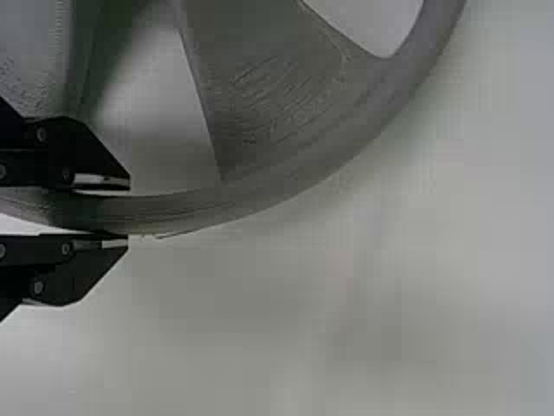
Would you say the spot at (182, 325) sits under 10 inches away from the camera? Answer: Yes.
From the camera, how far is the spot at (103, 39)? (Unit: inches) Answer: 7.6
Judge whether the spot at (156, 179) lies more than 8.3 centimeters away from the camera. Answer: Yes.
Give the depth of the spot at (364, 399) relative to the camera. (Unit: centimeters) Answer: 19.6
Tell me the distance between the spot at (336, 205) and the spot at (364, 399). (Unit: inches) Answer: 4.1
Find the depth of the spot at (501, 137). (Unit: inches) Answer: 8.0
